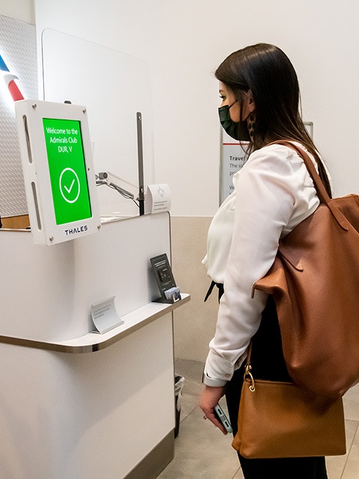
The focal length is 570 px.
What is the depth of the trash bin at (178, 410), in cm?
296.3
